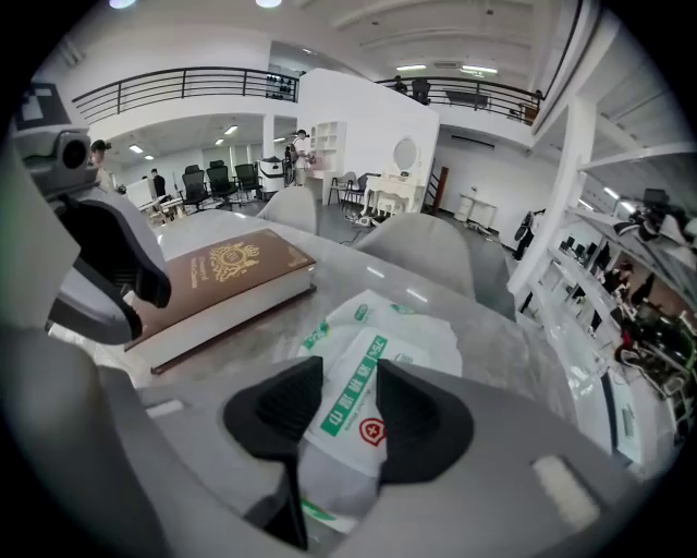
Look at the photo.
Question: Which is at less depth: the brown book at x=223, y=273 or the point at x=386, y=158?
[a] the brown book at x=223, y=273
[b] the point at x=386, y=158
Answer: a

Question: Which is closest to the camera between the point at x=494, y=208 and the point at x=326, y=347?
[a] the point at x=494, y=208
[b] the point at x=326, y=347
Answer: b

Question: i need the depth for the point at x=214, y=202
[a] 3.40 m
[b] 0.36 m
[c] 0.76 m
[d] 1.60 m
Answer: a

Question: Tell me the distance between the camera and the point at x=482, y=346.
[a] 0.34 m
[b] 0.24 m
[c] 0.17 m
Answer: c

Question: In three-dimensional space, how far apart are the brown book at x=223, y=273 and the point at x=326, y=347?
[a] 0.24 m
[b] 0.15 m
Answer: b

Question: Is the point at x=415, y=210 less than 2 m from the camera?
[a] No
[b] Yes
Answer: a

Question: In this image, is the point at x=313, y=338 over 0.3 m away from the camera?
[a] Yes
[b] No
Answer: b

